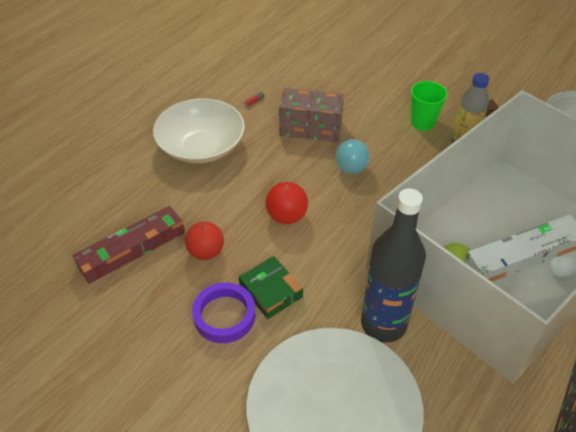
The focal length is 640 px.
Need depth of the box seen at column 310, row 114 from the camera.
A. 186 cm B. 129 cm
B

Need depth of the point at column 278, row 265 from the camera.
A. 225 cm B. 109 cm
B

Need depth of the point at column 213, row 93 from the camera.
A. 916 cm B. 494 cm C. 144 cm D. 266 cm
C

Need depth of the point at column 196, row 140 from the camera.
A. 82 cm B. 133 cm C. 216 cm D. 351 cm
B

